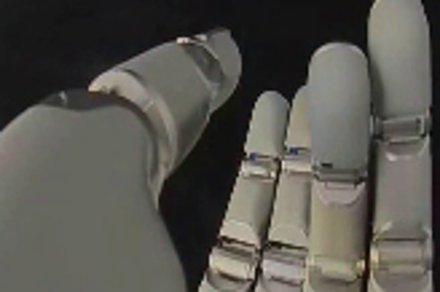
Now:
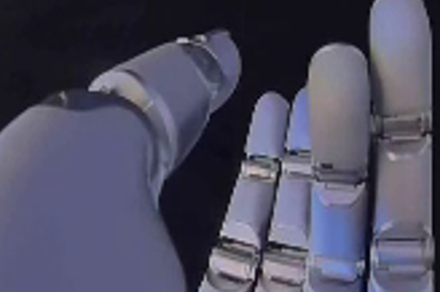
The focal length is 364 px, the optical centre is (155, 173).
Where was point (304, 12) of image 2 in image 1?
[305, 14]
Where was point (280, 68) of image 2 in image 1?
[280, 67]
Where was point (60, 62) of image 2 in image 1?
[61, 63]
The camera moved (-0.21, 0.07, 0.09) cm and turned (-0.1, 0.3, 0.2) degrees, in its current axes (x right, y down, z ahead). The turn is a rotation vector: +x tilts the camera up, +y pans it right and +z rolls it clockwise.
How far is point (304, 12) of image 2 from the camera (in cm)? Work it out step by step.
Same point in image 1: (305, 14)
Lens distortion: too large to triangulate
Estimated depth ≈ 64.6 cm
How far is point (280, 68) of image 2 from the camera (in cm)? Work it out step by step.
Same point in image 1: (280, 67)
Lens distortion: too large to triangulate
Estimated depth ≈ 64.4 cm
